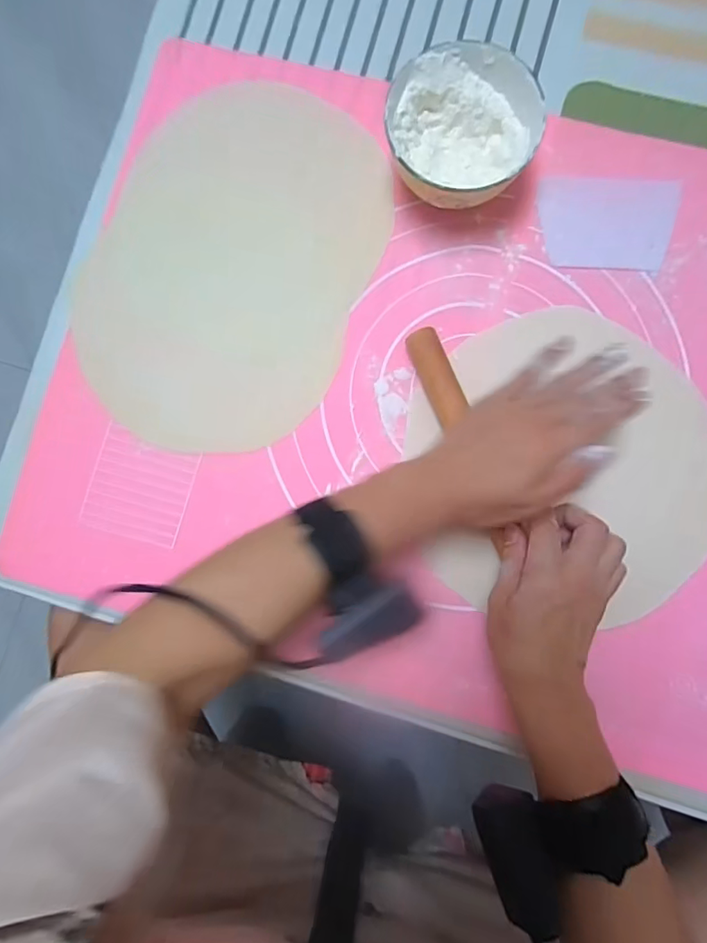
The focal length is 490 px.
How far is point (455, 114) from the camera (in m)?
0.360
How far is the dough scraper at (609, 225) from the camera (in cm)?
40.9
